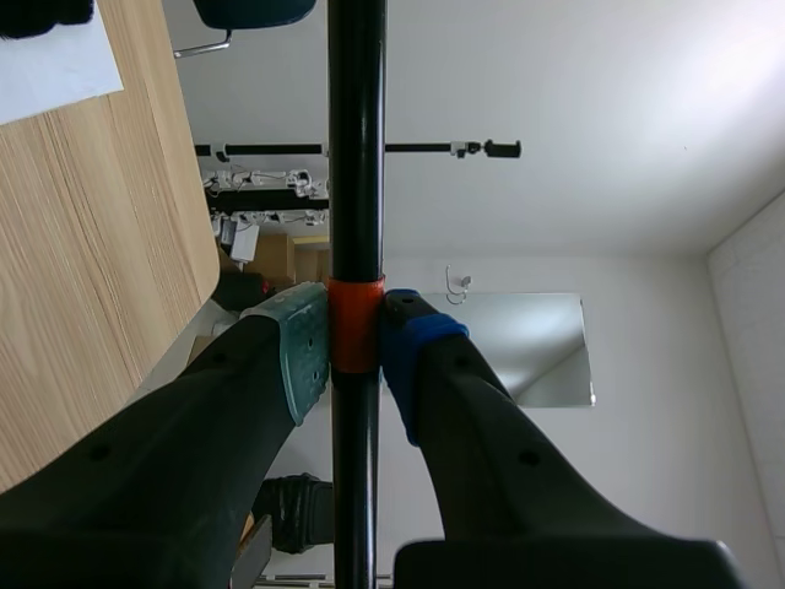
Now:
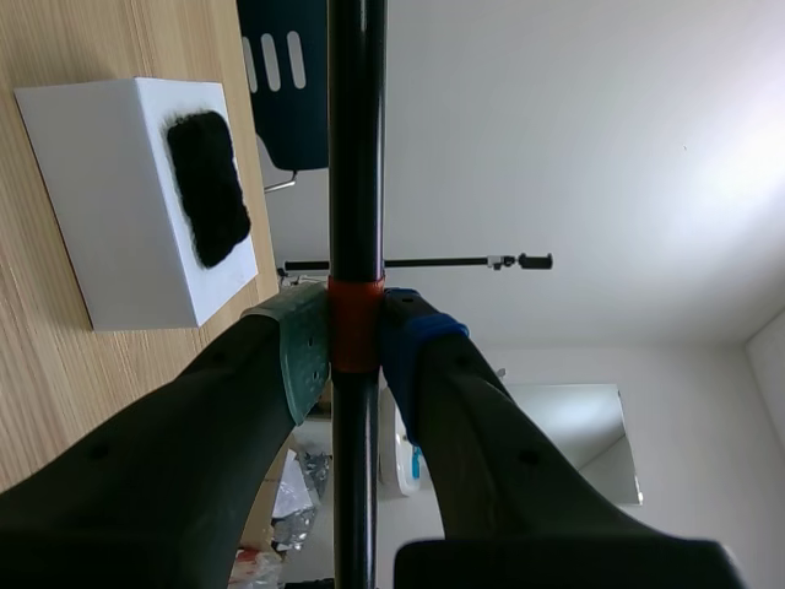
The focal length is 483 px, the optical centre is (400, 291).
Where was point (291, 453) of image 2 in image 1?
hidden
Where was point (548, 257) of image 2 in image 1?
[517, 145]
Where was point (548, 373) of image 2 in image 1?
[513, 283]
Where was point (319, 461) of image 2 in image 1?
hidden
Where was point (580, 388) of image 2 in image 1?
[543, 297]
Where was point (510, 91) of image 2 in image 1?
out of view
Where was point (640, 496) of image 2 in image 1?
[593, 398]
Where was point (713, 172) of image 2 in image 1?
[699, 63]
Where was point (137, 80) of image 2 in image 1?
out of view
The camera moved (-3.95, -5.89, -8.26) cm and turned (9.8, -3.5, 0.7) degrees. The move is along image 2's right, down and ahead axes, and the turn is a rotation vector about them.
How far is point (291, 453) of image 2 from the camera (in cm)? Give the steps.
In image 1: hidden, so can't triangulate
Depth ≈ 211.8 cm
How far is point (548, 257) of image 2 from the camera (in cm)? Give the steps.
In image 1: (517, 145)
Lens distortion: small
Corrected for the turn = (517, 145) rotated by (-9.8, 3.5, -0.7) degrees = (543, 228)
Disparity in y = 228 - 257 = -29 px
Pixels from centre = 228 - 291 = -63 px
Depth = (focal length × move down - pixels from centre × move ahead) / disparity = (483 × (-5.89) - (-63) × (-8.26)) / (-29) = (-2844.87 - 520.38) / (-29) = -3365.25 / (-29) = 116.0 cm
